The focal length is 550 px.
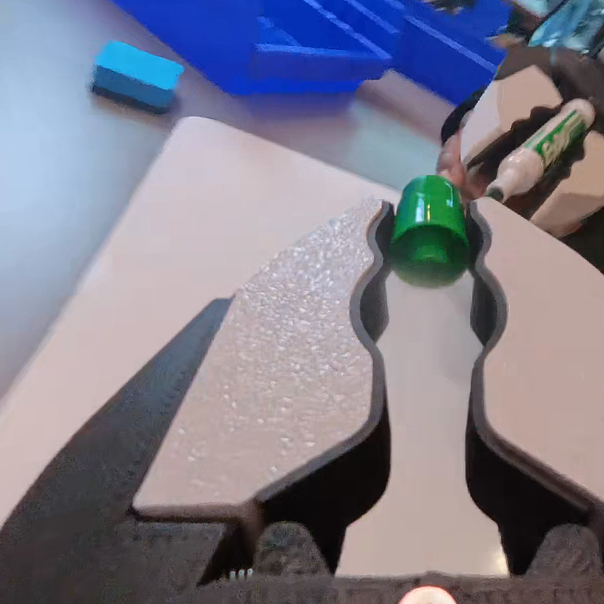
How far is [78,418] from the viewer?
0.234 metres

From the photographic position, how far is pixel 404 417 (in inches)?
11.09

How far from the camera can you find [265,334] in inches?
3.61

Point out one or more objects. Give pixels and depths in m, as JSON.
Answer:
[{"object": "white whiteboard", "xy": [214, 228], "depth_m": 0.340}, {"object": "green marker cap", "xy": [428, 228], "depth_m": 0.111}, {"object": "blue eraser", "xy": [137, 75], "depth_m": 0.400}]

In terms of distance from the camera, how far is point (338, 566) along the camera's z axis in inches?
8.63

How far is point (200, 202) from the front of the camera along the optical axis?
353mm

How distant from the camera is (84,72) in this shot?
41.8cm

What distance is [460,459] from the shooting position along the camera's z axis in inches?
10.77

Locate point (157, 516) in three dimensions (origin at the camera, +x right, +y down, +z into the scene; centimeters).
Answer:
(-1.5, 2.4, 7.1)

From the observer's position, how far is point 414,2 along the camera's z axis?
33.05 inches

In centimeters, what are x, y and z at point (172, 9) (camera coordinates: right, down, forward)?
(-10.2, -24.7, 47.8)
